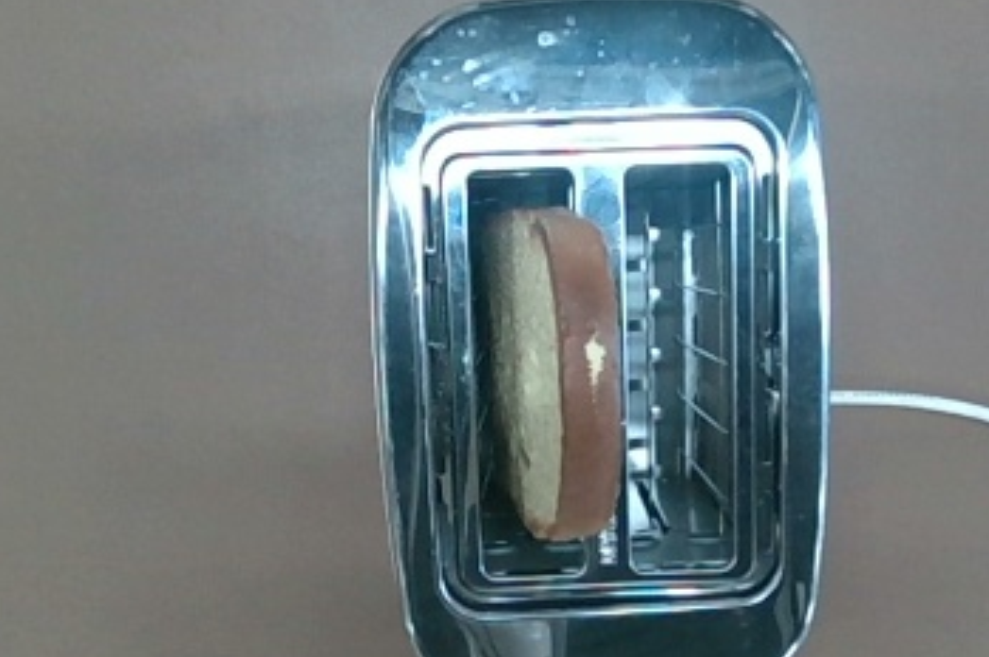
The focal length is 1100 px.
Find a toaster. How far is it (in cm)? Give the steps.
Location: (593, 52)
Edges: (375, 365), (831, 350)
Apparent size = √((831 - 375)² + (365 - 350)²) = 456 px
Actual size ≈ 15.6 cm
Depth = focal length × actual size / apparent size = 1100 × 15.6 / 456 = 37.6 cm
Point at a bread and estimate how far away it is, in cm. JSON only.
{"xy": [551, 369], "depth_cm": 32.8}
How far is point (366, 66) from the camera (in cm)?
52.9
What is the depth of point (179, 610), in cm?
56.8
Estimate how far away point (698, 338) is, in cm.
42.3
